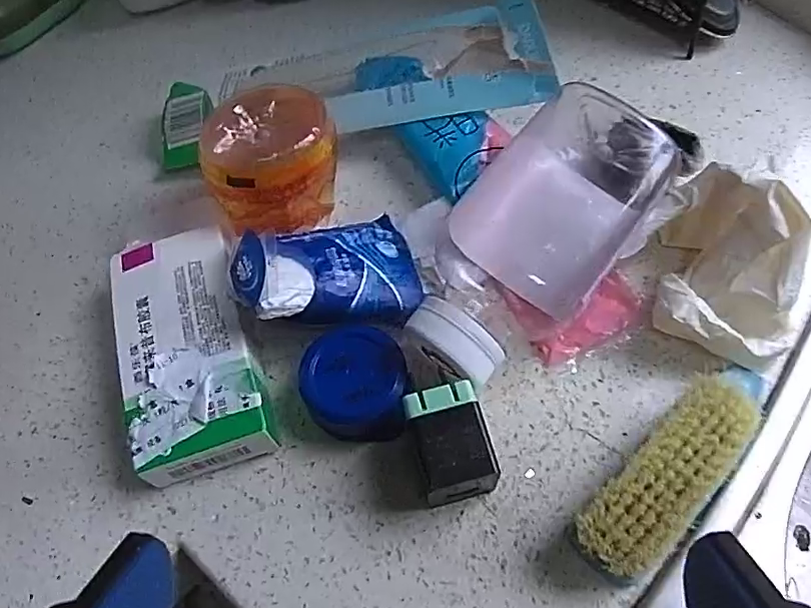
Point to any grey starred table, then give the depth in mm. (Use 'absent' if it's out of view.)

absent

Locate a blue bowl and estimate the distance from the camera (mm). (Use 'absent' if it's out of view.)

absent

Does the photo show a scrub brush? (yes/no)

Yes.

At which pixel can you see an orange plastic tub, and how far away, in mm? (Use 'absent' if it's out of view.)

270,158, 236 millimeters

